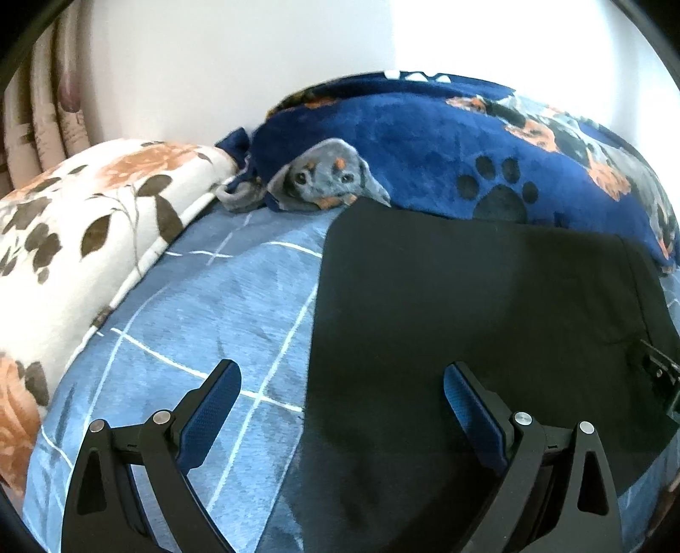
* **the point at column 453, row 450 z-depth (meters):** 0.09
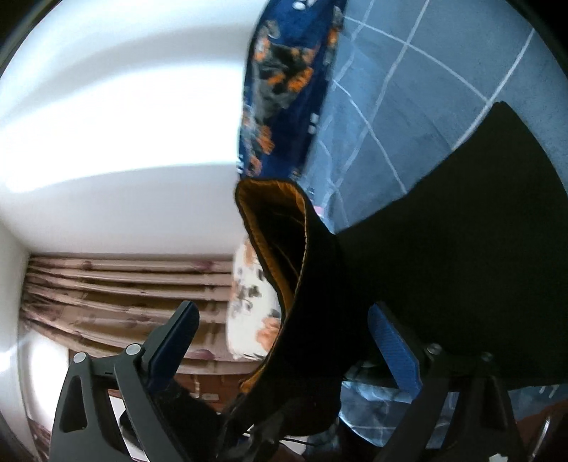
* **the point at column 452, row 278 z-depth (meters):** 0.12
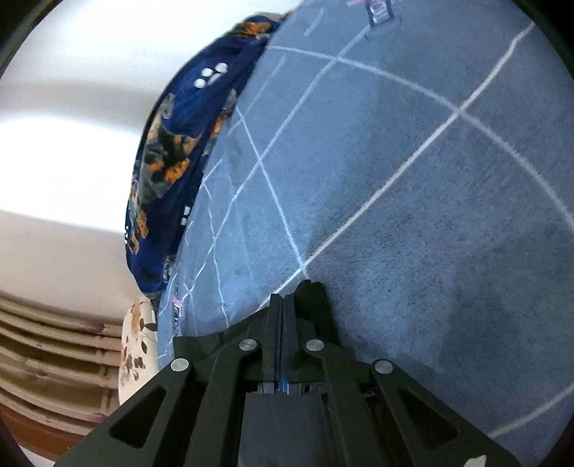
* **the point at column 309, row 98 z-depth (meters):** 0.16
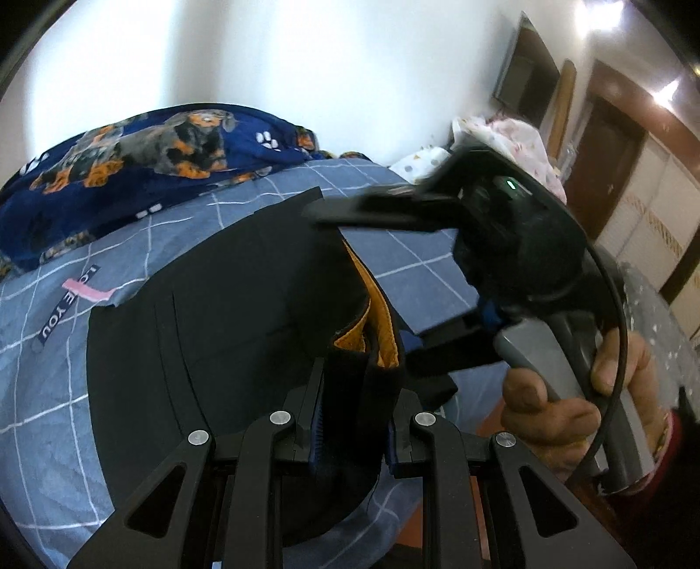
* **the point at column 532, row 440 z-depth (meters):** 0.09
